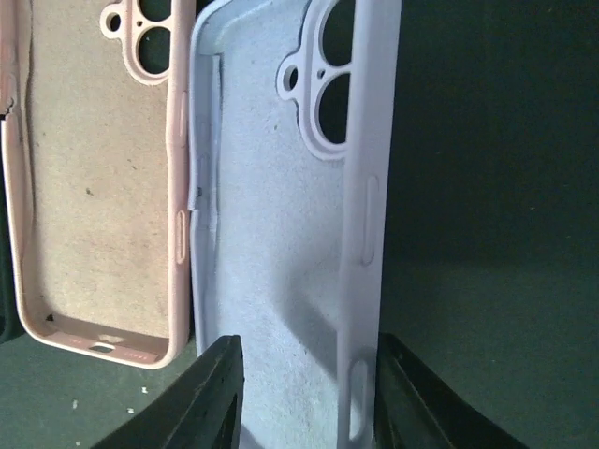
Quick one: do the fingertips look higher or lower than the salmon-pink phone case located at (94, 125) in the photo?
lower
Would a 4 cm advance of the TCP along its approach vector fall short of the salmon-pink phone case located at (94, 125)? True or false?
true
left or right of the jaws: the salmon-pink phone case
left
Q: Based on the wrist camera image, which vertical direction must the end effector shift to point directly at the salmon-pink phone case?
up
